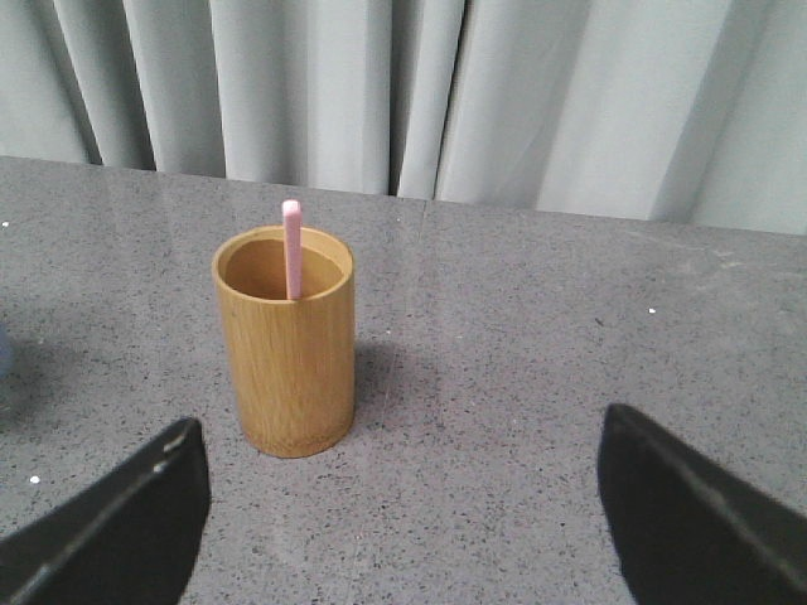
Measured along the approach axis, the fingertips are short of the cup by 21 cm.
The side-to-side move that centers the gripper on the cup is 7 cm left.
